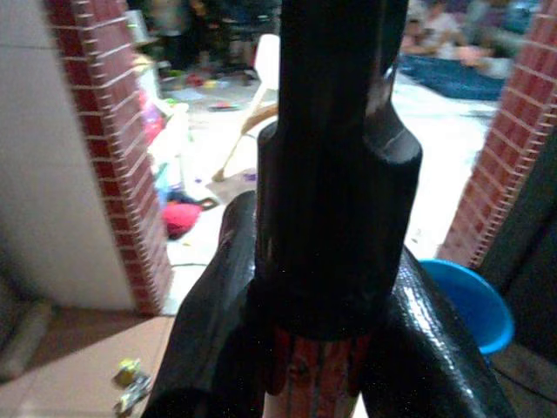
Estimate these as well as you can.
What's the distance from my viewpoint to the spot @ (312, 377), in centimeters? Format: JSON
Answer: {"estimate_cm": 6.6}
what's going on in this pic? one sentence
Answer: A glossy black device fills the middle of the view, facing an opening between two red columns, with a bright, blurry, cluttered floor beyond and a bucket off to one side.
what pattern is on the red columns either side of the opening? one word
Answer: brick
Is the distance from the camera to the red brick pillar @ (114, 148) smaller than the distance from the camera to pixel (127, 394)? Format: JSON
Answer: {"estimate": true}
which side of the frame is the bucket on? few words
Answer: on the right side
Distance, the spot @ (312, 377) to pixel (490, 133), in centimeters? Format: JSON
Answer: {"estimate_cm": 97.6}
